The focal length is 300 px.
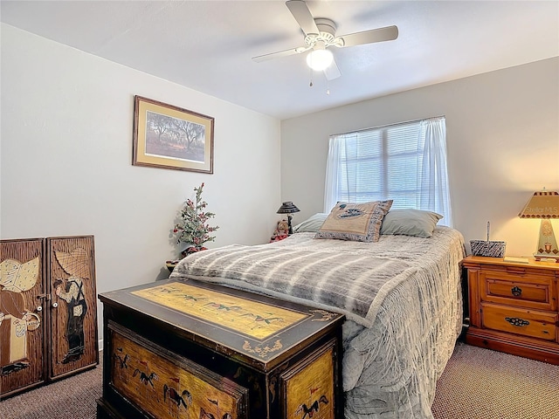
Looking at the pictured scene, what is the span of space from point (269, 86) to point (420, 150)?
69.5 inches

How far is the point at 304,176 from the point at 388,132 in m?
1.24

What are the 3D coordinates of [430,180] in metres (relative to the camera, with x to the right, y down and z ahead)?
(1.59, -0.31, 3.17)

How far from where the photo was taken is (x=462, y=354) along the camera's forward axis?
2.32 meters

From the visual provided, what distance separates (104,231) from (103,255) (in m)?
0.20

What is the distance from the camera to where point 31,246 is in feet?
6.73

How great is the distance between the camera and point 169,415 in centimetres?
125

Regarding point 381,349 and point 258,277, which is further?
point 258,277

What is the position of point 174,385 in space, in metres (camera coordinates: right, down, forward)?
(-0.43, 0.73, 1.24)

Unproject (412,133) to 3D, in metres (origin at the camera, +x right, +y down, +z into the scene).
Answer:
(1.47, -0.84, 3.33)

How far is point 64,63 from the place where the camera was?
7.72ft

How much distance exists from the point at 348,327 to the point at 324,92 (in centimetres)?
277

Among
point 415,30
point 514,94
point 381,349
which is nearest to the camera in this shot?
point 381,349

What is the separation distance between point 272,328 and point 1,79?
2498 mm

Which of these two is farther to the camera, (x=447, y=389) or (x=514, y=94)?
(x=514, y=94)

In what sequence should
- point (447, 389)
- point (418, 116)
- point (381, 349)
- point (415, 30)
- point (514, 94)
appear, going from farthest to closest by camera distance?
point (418, 116) → point (514, 94) → point (415, 30) → point (447, 389) → point (381, 349)

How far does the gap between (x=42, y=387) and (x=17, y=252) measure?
894 millimetres

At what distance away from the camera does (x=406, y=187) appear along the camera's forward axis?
132 inches

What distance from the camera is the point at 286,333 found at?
1.06m

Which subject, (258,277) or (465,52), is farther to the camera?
(465,52)

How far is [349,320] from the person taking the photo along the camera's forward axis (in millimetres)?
1255

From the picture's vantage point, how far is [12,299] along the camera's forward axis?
1.93 m

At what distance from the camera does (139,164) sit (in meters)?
2.81
